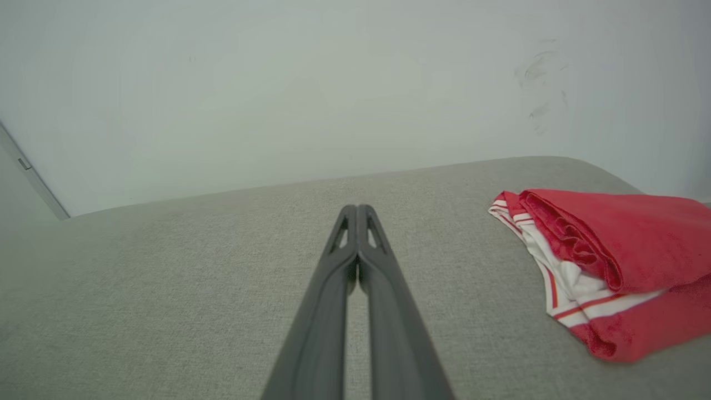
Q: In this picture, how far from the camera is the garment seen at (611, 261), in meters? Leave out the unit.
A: 0.198
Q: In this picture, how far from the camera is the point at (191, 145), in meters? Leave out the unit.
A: 0.711
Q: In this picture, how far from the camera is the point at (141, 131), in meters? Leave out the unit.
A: 0.708
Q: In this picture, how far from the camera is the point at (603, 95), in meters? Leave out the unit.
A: 0.576
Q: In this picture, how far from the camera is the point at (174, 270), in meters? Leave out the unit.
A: 0.318
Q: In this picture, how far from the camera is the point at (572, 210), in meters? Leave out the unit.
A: 0.246
